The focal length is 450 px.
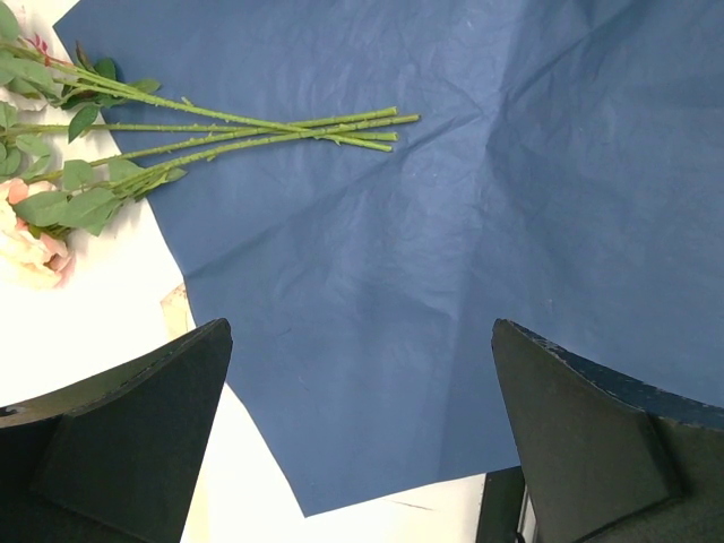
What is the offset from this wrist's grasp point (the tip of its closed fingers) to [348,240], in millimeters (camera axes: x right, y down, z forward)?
(-13, -51, 233)

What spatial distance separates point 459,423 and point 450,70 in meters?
0.292

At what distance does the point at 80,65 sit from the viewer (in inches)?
16.17

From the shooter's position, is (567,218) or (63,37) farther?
(63,37)

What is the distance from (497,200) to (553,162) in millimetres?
49

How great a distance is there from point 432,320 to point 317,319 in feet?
0.341

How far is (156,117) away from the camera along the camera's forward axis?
404 millimetres

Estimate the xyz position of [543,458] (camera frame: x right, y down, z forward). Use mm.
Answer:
(43, 43, 105)

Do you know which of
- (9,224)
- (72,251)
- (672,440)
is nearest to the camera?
(672,440)

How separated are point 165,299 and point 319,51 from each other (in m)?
0.277

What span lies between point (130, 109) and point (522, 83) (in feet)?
1.141

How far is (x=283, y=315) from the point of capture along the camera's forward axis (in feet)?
1.344

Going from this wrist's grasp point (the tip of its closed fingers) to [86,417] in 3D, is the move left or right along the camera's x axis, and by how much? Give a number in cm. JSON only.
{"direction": "left", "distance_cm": 4.5}

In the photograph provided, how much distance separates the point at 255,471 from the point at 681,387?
38.9cm

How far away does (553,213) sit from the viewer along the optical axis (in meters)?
0.334

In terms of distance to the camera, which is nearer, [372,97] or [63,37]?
[372,97]

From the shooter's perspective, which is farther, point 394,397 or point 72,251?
point 72,251

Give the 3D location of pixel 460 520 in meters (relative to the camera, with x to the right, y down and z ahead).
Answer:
(0.089, 0.224, 0.407)

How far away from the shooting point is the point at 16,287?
1.604ft

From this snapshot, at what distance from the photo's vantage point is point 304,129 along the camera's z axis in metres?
0.370

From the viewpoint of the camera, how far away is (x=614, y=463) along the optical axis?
75mm

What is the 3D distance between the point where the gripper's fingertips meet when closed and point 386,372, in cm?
25.5

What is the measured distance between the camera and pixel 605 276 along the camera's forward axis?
0.326 m

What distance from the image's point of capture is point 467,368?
37.7 cm

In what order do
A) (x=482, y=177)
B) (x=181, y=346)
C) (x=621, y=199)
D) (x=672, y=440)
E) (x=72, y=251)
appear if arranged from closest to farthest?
(x=672, y=440)
(x=181, y=346)
(x=621, y=199)
(x=482, y=177)
(x=72, y=251)

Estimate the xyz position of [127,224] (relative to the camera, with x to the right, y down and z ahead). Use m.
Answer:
(-0.239, -0.056, 0.438)

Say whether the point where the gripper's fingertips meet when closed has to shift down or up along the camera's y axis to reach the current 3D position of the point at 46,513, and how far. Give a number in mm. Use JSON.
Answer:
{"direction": "down", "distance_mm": 18}
